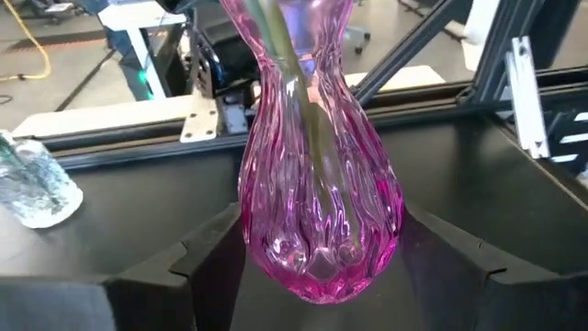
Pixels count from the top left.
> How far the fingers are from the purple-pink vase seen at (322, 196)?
1.9 cm
